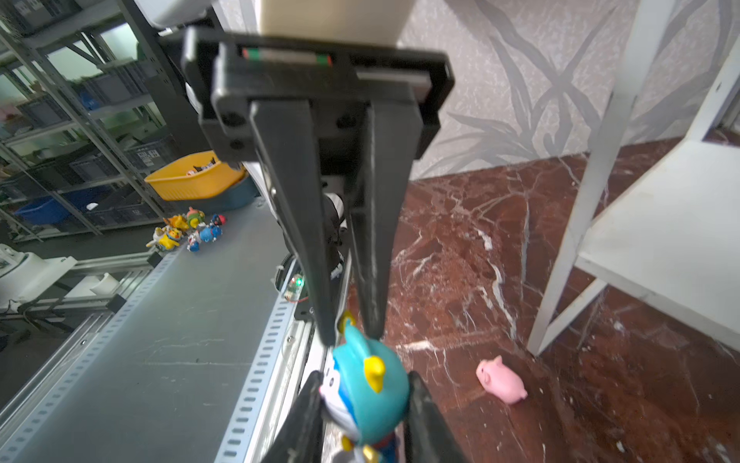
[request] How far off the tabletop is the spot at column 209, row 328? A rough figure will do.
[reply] 0.00 m
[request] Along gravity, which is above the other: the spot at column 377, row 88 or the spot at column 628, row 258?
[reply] the spot at column 377, row 88
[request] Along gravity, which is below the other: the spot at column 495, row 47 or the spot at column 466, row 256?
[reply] the spot at column 466, row 256
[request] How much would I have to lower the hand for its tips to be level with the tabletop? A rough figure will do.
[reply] 0.25 m
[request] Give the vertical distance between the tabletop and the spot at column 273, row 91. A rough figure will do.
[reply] 0.33 m
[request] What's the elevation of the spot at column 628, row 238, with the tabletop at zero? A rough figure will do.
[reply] 0.16 m
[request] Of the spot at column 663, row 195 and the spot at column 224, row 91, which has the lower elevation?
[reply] the spot at column 663, row 195
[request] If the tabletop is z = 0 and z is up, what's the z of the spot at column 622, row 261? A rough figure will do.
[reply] 0.16 m
